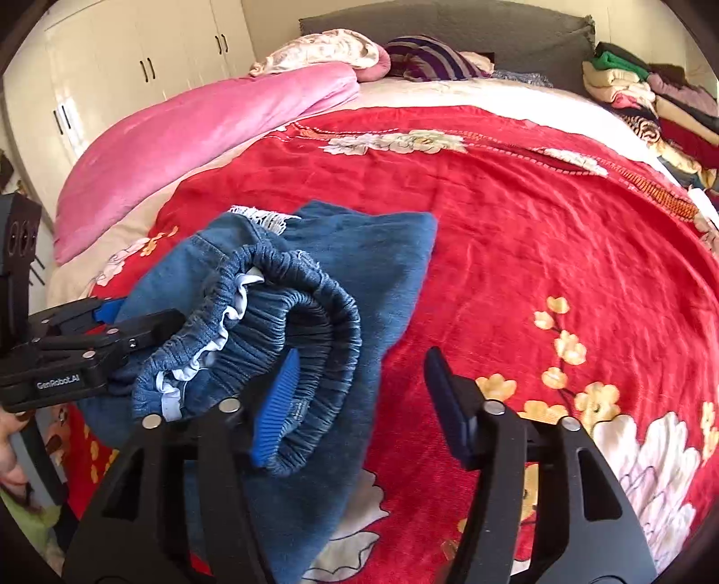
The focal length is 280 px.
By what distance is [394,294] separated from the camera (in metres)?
0.128

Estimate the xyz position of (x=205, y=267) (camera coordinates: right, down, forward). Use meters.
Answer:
(-0.096, -0.012, 0.154)

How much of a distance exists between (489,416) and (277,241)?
0.144 meters

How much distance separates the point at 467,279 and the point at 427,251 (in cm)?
3.6

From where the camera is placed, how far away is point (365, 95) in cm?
82.3

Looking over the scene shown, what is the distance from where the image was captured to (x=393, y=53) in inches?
42.91

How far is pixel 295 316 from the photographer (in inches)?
4.33

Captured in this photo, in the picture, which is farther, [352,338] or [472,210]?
[472,210]

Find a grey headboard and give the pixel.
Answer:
[449,27]

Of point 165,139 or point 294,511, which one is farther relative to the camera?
point 165,139

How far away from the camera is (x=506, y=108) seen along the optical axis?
0.524 m

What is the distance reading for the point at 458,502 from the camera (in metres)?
0.080

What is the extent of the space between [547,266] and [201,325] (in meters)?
0.205

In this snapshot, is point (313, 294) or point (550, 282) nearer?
point (313, 294)

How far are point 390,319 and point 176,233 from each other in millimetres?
299

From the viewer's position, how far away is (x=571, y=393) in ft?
0.331

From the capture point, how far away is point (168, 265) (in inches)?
6.26

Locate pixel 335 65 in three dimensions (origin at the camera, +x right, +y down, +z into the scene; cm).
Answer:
(-8.2, -75.2, 72.1)
